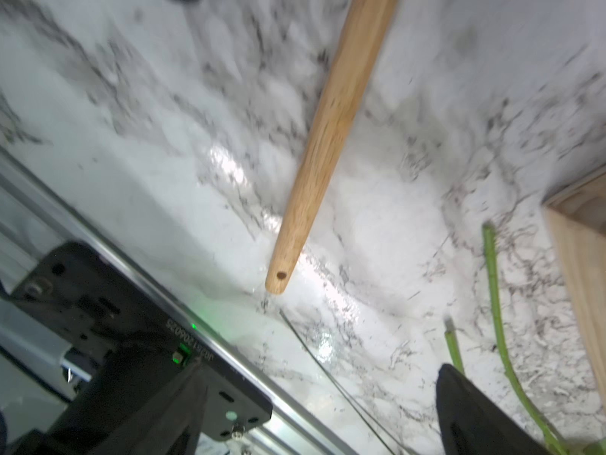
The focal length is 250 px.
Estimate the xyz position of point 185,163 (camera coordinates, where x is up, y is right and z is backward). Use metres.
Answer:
(0.032, -0.062, -0.138)

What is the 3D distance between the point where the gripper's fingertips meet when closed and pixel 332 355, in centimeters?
10.7

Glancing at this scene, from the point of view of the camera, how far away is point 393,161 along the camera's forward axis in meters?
0.13

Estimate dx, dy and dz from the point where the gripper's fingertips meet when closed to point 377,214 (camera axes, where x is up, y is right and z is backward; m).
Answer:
(0.059, 0.038, -0.049)

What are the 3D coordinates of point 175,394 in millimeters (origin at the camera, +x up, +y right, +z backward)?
(-45, -37, -74)

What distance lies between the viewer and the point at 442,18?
10.5 centimetres

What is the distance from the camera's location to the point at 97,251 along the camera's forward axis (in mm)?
165

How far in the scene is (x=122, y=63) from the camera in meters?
0.12

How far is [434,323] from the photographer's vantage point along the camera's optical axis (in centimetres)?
17.4

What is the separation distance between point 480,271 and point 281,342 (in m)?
0.14

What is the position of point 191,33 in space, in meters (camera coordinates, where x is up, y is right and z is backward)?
(0.079, -0.048, -0.114)

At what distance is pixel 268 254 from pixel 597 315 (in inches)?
7.70

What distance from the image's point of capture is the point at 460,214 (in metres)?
0.14

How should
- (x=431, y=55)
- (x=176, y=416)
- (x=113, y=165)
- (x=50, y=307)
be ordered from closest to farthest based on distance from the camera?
(x=176, y=416), (x=431, y=55), (x=113, y=165), (x=50, y=307)

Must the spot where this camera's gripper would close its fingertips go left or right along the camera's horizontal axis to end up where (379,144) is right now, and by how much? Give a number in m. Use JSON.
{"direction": "right", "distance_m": 0.034}

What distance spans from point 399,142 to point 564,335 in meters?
0.18

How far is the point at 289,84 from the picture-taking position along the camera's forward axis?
119 mm

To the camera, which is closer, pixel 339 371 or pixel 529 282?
pixel 529 282

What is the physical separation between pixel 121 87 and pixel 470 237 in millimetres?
198

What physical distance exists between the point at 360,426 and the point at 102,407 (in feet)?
0.66

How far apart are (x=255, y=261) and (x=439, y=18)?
0.477 ft

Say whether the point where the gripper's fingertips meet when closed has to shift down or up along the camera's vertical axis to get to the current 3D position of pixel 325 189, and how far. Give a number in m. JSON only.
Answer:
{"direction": "up", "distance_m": 0.070}

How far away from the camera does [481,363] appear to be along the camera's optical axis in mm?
186

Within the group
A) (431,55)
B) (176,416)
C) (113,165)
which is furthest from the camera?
(113,165)

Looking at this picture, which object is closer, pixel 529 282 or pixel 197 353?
pixel 529 282

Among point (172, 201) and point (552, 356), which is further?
point (552, 356)

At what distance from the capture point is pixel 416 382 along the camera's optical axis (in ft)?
0.66
